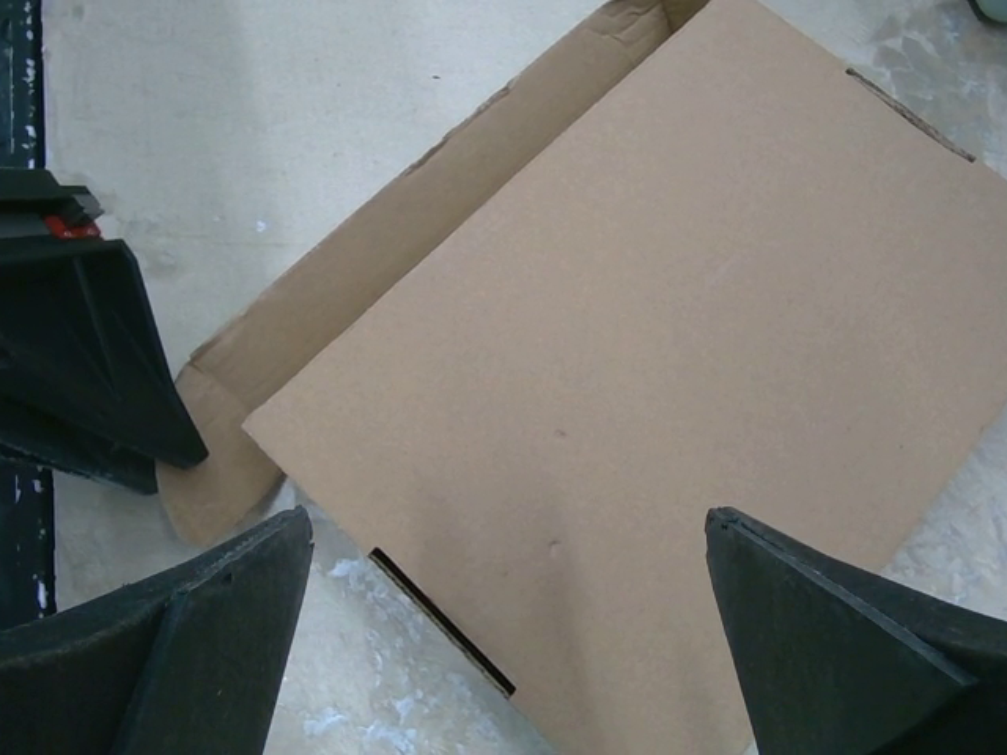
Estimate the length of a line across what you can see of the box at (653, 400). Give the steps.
Physical size ≈ 21.9 cm
Endpoints: (376, 196), (878, 566)
Size in pixels = √((878 − 376)² + (566 − 196)²) = 624 px
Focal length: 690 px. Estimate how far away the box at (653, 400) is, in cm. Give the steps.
Depth = focal length × physical size ÷ size in pixels = 690 × 21.9 ÷ 624 = 24.2 cm
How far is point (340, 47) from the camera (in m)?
0.344
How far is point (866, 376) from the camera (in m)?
0.230
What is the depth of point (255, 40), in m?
0.344
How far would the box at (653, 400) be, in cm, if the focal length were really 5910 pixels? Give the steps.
Depth = focal length × physical size ÷ size in pixels = 5910 × 21.9 ÷ 624 = 207.4 cm
